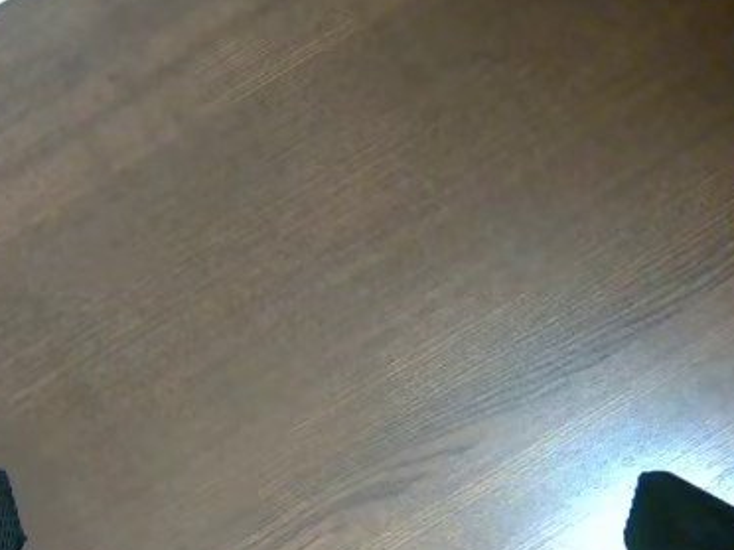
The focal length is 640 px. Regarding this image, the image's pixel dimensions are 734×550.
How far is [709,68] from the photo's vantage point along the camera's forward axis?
456mm

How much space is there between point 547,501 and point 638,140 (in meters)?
0.25

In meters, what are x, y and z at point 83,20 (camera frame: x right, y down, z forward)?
(-0.195, -0.176, 0.423)

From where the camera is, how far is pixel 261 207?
0.42 meters

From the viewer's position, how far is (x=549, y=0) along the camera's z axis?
1.482 feet

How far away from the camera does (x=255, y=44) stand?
1.416ft

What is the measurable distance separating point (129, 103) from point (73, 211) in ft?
0.27

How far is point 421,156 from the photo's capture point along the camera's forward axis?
433 millimetres

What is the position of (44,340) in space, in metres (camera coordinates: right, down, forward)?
(-0.210, 0.042, 0.401)

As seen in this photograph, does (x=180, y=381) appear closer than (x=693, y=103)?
Yes

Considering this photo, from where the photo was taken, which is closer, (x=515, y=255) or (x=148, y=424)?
(x=148, y=424)

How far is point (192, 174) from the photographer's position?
419 mm

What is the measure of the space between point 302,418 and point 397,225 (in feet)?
0.46

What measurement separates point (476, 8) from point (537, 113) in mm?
85

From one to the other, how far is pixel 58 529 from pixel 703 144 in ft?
1.62

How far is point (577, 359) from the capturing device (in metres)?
0.43

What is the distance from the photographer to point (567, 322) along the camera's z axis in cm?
43.0

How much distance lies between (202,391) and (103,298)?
89 mm

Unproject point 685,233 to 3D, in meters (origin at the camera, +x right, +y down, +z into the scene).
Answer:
(0.211, -0.028, 0.442)

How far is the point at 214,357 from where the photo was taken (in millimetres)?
409

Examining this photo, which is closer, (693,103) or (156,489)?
(156,489)
